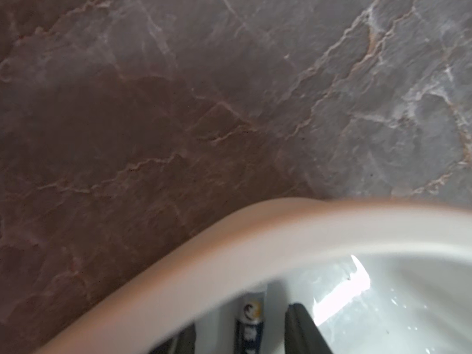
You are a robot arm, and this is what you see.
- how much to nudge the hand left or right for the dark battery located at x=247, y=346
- right by 0.1 inches
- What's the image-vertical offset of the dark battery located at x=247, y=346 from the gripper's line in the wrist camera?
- down by 0.3 inches
